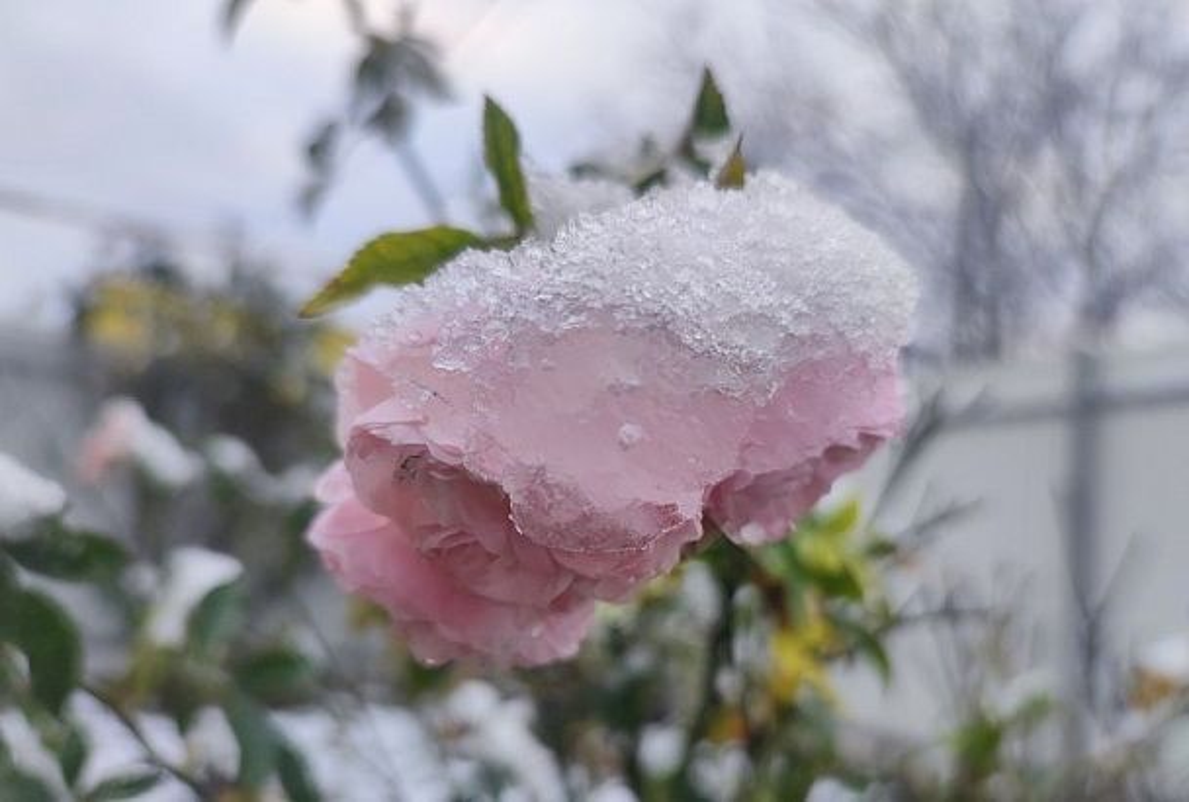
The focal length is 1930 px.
Give me the depth of the green leaf at (x=392, y=263). Give it in cm. -> 25.4 cm.
